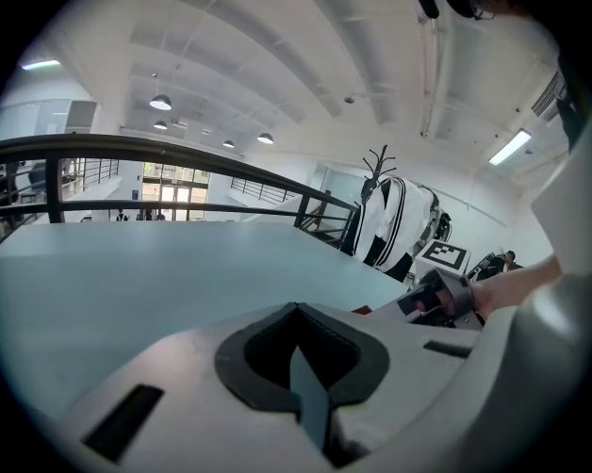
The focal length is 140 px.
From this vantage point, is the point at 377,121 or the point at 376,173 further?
the point at 377,121

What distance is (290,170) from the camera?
474.2 centimetres

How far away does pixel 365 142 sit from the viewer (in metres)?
3.262

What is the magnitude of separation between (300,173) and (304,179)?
28.1 cm

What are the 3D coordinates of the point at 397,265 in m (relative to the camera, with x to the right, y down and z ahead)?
(0.571, 0.165, 0.700)

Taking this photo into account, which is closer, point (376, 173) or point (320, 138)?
point (376, 173)

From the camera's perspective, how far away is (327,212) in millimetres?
4768

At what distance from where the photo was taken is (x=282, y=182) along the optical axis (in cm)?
86.7

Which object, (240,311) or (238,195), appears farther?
(238,195)

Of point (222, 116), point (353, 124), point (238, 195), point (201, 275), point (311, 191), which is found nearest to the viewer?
point (201, 275)

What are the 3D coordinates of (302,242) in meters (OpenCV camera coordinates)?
(0.028, 0.028, 0.646)

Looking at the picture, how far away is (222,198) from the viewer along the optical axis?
6078 mm

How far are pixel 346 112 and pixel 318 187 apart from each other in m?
2.559

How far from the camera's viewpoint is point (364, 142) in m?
3.276

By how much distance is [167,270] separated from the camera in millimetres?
224

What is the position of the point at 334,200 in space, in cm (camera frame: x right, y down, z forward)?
(43.1, -40.9, 154.6)

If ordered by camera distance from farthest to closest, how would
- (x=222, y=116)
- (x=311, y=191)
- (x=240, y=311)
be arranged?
(x=222, y=116) → (x=311, y=191) → (x=240, y=311)

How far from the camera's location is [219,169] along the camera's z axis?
0.554 meters

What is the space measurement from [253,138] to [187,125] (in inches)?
105.90

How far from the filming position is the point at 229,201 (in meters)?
6.328

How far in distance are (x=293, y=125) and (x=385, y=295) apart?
5.625 metres

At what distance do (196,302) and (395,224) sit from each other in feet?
2.446

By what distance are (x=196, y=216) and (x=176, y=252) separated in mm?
6935
